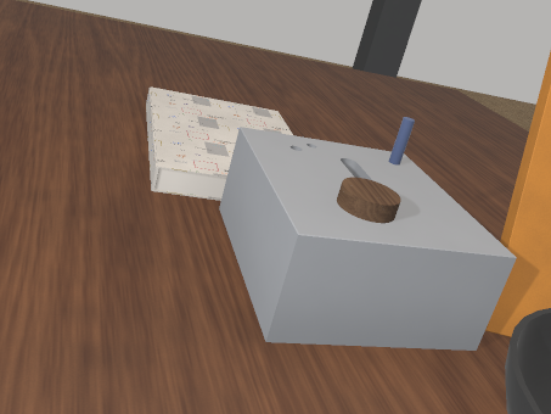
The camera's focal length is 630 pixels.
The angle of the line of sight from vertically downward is 66°.
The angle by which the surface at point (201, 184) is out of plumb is 0°.
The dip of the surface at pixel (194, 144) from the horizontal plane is 0°.
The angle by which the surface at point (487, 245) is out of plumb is 90°.
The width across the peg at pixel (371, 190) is 1.3 inches.
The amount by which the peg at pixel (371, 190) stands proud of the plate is 0.4 inches.
